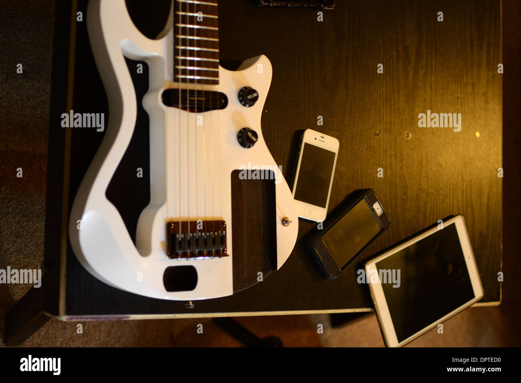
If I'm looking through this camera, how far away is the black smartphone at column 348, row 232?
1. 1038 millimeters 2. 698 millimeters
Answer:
2
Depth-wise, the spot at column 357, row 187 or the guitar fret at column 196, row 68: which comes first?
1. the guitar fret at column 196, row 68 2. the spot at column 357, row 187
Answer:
1
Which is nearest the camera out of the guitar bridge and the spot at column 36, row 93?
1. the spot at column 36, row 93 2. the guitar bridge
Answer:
2
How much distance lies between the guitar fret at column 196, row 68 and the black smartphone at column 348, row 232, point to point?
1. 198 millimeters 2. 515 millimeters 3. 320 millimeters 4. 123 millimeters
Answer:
3
